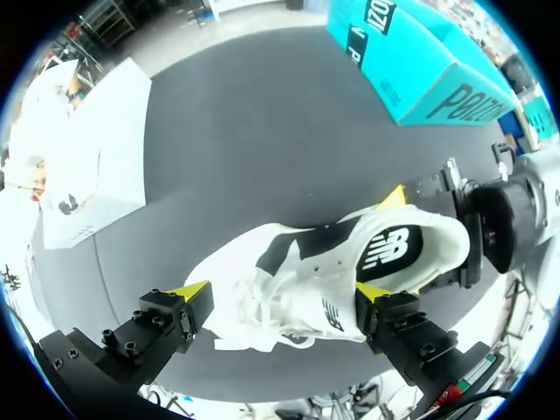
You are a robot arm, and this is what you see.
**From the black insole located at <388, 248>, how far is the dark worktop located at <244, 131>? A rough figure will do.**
23 cm

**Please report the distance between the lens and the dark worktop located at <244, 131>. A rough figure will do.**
23 cm

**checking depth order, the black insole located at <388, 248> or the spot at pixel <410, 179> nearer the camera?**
The black insole located at <388, 248>

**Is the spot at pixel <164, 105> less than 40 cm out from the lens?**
Yep

